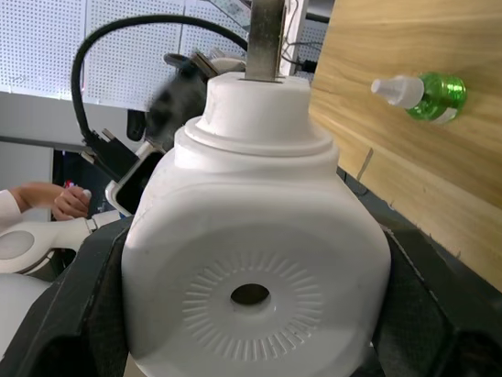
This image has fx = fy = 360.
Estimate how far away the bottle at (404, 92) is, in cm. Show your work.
Actual span ≈ 8.2 cm
Edges: (371, 87), (464, 102)
Span in pixels = √((464 - 371)² + (102 - 87)²) = 94 px
Depth = focal length · actual span / span in pixels = 360 · 8.2 / 94 = 31.4 cm
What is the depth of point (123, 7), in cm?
129.4
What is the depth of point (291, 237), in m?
0.067
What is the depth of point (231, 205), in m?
0.065
